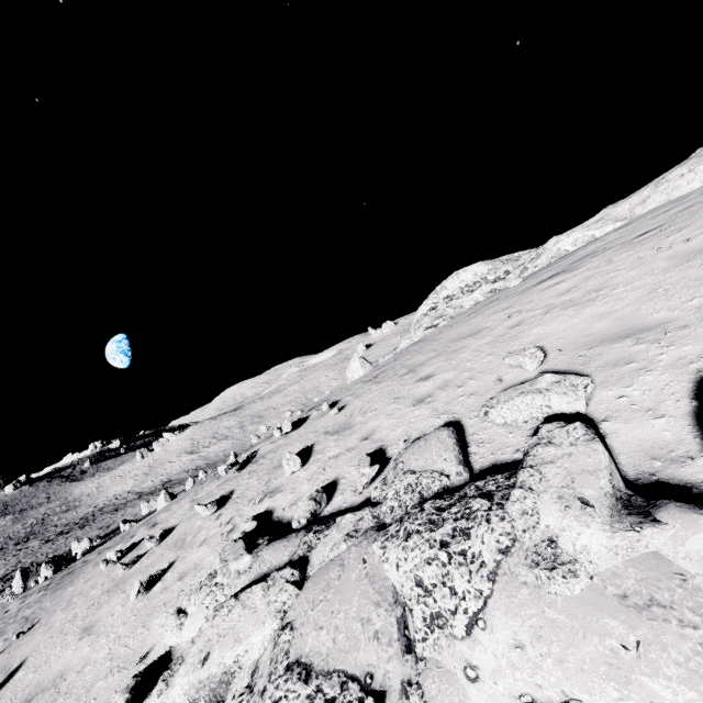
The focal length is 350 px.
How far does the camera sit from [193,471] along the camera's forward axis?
5103 centimetres

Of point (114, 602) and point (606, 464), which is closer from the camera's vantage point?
point (606, 464)

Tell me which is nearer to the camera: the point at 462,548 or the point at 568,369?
the point at 462,548

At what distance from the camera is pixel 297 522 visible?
17.6 ft

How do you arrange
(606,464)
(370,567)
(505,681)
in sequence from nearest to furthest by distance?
1. (505,681)
2. (606,464)
3. (370,567)

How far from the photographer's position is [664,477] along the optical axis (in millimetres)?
3076

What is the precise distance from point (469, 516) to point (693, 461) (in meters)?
1.95

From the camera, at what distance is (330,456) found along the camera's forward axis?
292 inches

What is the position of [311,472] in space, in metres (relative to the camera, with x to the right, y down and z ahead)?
(-0.83, 2.50, 7.23)

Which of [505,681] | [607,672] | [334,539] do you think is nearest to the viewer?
[607,672]

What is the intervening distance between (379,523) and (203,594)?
2.79 m

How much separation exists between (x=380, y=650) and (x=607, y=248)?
10619 mm

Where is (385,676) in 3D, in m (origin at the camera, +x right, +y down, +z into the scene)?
(0.26, 2.51, 2.72)

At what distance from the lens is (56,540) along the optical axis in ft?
140

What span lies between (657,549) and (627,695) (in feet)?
2.98

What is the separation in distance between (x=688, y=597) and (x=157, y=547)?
982cm

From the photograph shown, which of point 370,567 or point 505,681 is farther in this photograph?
point 370,567

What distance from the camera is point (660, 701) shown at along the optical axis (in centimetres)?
183

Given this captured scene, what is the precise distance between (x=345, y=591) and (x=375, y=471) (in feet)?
6.98

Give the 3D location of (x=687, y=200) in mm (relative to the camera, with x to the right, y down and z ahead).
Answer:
(9084, -4089, 9516)

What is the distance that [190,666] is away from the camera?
3580 mm

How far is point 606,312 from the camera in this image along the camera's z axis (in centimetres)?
607

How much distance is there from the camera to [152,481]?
58.6 metres
